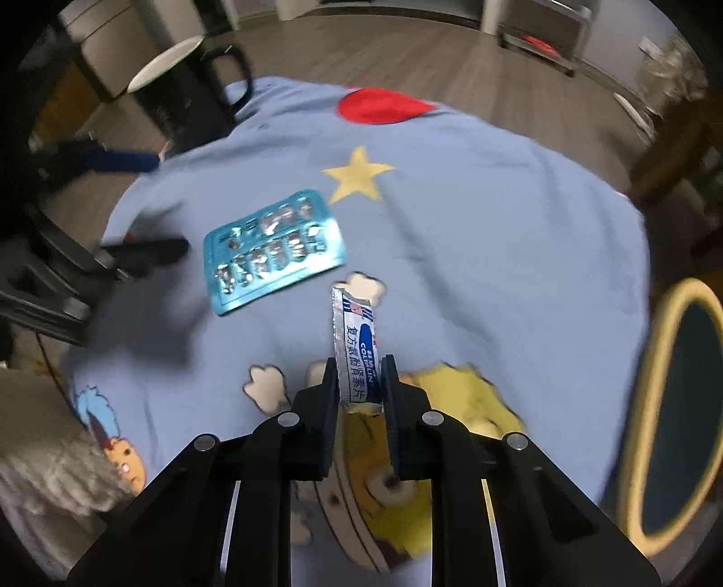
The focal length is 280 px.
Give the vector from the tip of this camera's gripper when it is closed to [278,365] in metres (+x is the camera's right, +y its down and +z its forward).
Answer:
(-0.051, 0.004, 0.027)

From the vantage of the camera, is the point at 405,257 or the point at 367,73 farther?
the point at 367,73

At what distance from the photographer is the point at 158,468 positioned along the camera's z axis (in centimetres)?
13.3

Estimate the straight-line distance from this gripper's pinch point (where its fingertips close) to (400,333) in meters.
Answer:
0.037

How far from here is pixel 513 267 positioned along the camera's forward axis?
6.17 inches

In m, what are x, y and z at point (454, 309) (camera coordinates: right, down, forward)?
(0.053, 0.007, 0.154)

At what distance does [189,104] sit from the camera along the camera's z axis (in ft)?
0.540

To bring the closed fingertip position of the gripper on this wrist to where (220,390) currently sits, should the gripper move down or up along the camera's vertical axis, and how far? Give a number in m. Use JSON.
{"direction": "down", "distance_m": 0.022}

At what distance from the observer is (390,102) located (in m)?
0.201

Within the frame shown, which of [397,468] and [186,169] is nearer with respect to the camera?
[397,468]

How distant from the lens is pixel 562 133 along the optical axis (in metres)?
0.494

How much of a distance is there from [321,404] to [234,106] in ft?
0.929

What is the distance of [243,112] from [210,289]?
0.644 ft

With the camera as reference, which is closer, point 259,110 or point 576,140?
point 259,110

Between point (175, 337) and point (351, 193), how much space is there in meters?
0.163

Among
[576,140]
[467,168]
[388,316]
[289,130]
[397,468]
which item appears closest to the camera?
[397,468]

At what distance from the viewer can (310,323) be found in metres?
0.160

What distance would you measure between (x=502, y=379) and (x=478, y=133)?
193mm

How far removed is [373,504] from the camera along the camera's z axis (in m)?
0.125

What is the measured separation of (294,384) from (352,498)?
0.076 m

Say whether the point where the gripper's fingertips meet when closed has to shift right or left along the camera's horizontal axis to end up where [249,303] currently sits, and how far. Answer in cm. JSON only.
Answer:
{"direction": "left", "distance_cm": 7.3}

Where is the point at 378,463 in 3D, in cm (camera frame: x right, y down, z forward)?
(0.9, 9.0, 13.2)

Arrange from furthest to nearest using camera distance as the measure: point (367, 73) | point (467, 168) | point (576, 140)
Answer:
1. point (367, 73)
2. point (576, 140)
3. point (467, 168)

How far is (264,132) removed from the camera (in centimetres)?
20.7

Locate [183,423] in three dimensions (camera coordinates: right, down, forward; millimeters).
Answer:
(-122, 86, 146)

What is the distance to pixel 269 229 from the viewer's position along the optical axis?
178 millimetres

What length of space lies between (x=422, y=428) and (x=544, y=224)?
171 millimetres
